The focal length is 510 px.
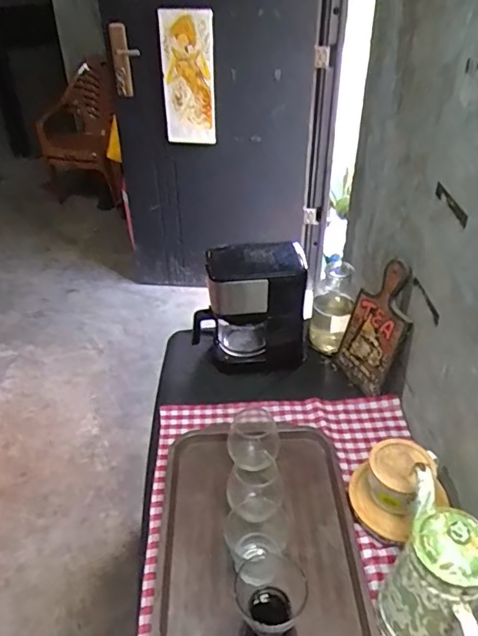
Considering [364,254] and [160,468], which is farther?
[364,254]

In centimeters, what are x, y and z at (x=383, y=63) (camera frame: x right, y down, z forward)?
(29.4, -51.9, 102.9)

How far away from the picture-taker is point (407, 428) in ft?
3.18

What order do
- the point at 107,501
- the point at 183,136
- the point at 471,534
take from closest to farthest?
the point at 471,534, the point at 107,501, the point at 183,136

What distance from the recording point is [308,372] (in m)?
1.09

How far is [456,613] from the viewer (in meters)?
0.58

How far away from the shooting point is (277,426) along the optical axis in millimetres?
977

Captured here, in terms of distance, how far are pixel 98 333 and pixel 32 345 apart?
0.26 metres

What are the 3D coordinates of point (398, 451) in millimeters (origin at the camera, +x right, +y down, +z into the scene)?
(255, 214, 815)

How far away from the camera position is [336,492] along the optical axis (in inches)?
34.33

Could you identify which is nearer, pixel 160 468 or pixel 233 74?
pixel 160 468

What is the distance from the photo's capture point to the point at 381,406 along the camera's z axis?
1027mm

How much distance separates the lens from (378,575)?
2.489 ft

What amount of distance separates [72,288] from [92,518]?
118.5cm

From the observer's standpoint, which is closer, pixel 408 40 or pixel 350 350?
pixel 408 40

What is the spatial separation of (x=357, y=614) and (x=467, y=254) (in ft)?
1.75

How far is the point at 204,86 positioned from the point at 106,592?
173.8 centimetres

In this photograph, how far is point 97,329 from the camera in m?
2.19

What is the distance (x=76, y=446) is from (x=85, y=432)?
0.248 feet

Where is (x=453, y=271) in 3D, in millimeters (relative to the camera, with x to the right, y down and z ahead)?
(329, -72, 777)

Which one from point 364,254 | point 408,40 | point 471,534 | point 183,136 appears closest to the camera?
point 471,534

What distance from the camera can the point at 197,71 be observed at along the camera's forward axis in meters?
1.88

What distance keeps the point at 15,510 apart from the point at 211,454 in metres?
0.94
